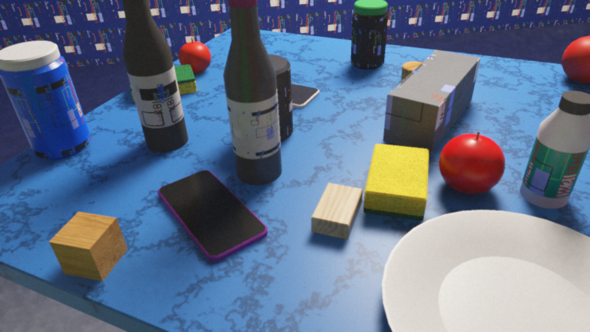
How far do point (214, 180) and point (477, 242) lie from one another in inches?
12.22

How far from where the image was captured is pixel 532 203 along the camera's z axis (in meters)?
0.515

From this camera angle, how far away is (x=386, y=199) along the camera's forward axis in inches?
19.36

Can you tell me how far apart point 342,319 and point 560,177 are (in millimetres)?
287

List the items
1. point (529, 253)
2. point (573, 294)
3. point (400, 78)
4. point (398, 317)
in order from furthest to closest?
point (400, 78)
point (529, 253)
point (573, 294)
point (398, 317)

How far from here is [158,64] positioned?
56.4 cm

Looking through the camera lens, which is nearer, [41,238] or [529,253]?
[529,253]

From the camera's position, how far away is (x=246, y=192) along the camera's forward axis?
551 mm

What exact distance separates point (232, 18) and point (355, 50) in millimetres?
417

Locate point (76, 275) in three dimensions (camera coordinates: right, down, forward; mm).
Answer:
(-219, 109, 447)

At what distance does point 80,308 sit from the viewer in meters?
0.444

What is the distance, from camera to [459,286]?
1.368 feet

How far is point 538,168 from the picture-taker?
493 mm

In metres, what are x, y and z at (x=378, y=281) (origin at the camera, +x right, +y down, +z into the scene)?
(0.081, 0.111, 0.430)

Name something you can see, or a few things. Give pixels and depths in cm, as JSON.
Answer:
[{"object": "jar", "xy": [44, 99], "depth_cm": 57.2}, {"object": "bottle", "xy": [251, 99], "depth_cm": 49.3}, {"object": "block", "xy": [337, 211], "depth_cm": 48.3}]

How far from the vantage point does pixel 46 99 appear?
0.573 m

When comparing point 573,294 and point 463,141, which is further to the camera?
point 463,141

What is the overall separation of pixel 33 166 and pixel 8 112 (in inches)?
85.79
